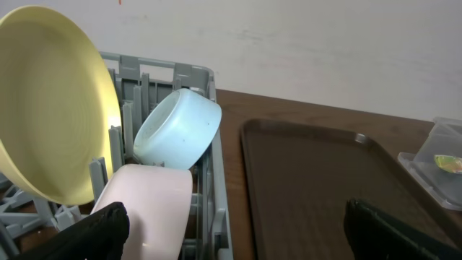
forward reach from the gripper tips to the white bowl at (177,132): 5.6 inches
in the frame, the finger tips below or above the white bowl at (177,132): Below
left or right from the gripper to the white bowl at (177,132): Left
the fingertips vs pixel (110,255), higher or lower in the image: Higher
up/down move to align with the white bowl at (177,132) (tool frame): Down: 1.4 inches
